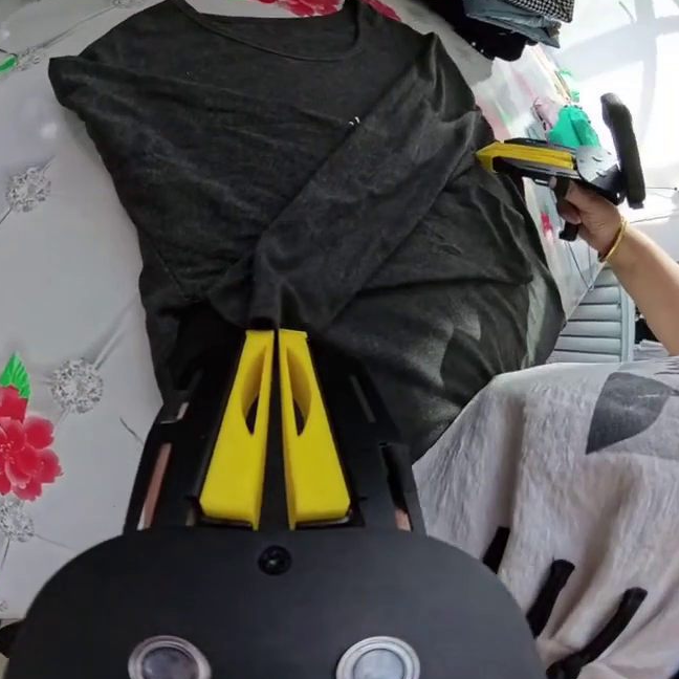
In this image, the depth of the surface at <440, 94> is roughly 12 inches.
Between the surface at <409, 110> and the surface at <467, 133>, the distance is 4 inches.
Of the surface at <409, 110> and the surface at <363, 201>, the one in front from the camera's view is the surface at <363, 201>.
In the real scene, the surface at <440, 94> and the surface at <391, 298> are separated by 12 inches, point to point.
